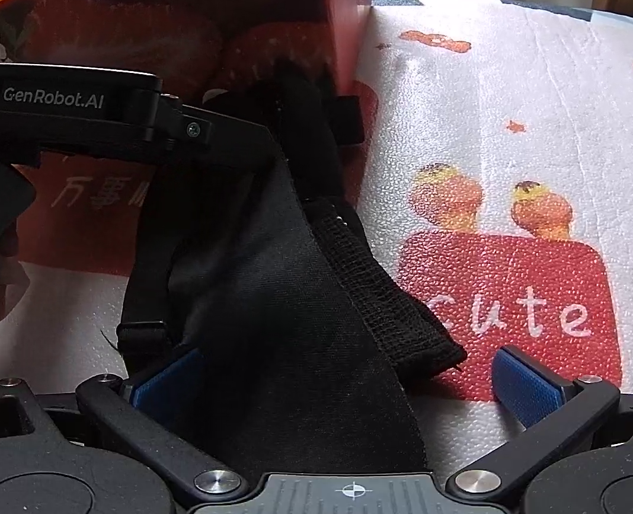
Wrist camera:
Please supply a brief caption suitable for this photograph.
Gripper above black fabric on a printed covering

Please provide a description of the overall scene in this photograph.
A black fabric item with straps lies on a white surface decorated with red and orange printed designs. A red box or bag stands behind it, and a gripper with two blue-padded jaws extends from the bottom edge. Another black device enters from the left.

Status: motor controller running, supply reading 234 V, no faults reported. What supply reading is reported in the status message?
The reported supply reading is 234 V.

Find the distance between the tabletop at column 607, row 130 and the camera.
The range from the camera to the tabletop at column 607, row 130 is 22.6 centimeters.

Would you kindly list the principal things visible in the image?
Black fabric item, printed white covering, red container, gripper jaws, black device

60 centimeters — is point column 469, row 52 closer than that to the camera? Reply YES or NO.
YES

